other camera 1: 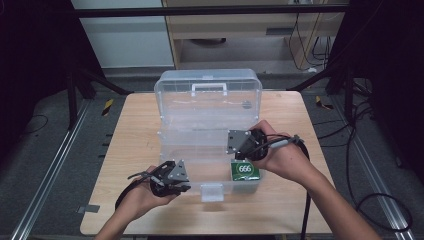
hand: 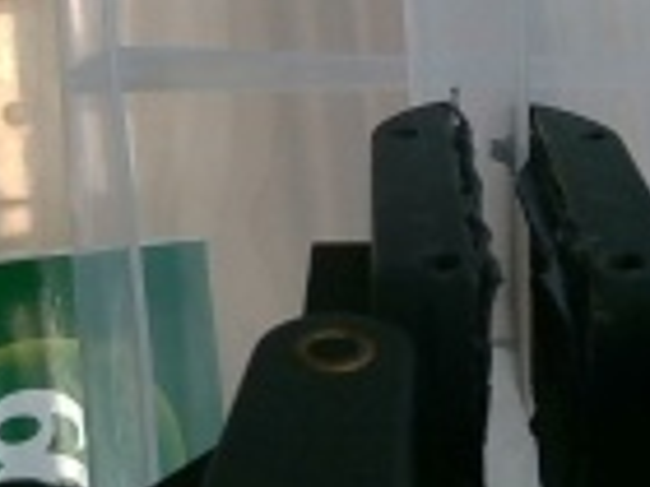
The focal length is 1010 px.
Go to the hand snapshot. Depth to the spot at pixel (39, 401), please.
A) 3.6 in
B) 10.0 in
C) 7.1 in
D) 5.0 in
C) 7.1 in
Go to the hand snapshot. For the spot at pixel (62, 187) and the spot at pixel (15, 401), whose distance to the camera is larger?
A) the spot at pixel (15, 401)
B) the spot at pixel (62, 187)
B) the spot at pixel (62, 187)
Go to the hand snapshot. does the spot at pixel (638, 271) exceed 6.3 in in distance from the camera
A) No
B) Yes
A) No
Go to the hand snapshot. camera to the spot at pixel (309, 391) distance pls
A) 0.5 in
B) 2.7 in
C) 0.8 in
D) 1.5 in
B) 2.7 in
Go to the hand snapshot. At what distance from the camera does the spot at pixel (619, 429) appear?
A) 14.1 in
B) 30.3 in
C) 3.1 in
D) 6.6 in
C) 3.1 in
